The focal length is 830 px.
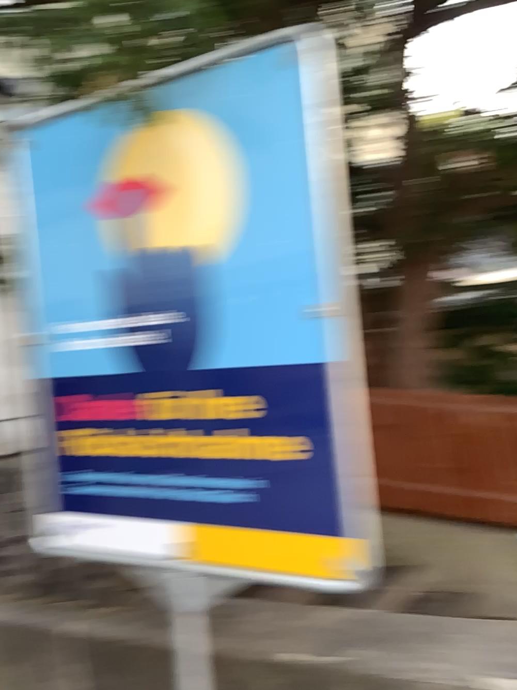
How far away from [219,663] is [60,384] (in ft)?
3.63

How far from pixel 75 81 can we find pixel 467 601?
1993mm

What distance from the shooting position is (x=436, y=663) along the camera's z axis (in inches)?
90.0

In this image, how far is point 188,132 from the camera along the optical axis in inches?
80.7

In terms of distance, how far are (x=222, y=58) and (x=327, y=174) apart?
39 centimetres

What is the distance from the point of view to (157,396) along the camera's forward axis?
217 centimetres

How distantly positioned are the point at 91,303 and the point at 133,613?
1.45 meters

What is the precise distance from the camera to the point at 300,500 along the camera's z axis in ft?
6.36

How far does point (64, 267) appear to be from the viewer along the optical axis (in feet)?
7.64

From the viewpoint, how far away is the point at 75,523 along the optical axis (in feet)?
7.79

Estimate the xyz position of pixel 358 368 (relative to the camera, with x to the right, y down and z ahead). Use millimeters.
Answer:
(222, 53, 1862)

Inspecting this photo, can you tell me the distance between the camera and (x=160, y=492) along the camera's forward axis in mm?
2181

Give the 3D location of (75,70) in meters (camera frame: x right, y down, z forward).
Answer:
(-0.54, -0.81, 2.40)

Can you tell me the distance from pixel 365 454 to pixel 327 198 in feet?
1.91

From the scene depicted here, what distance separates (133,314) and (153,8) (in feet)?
2.54

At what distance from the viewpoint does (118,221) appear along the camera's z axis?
2.20 m

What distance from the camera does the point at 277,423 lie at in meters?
1.95

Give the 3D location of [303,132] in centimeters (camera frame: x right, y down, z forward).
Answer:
(10, -47, 185)
